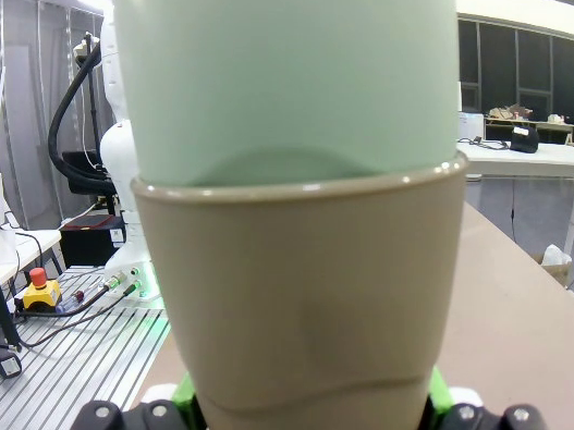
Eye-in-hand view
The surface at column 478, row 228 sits 77.7 cm from the camera.
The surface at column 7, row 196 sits 298.2 cm from the camera.
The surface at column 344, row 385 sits 7.3 cm from the camera.
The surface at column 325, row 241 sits 6.1 cm from the camera.
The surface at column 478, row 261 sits 63.0 cm from the camera.
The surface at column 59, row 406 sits 50.9 cm from the camera.
